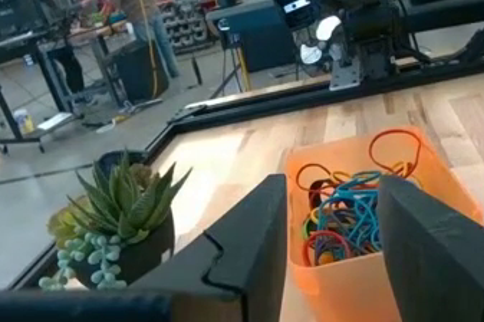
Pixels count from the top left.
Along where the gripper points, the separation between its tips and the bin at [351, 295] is 10.3 cm.
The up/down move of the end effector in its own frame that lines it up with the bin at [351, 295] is 12.0 cm down.
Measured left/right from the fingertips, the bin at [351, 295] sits 2.1 cm to the right.
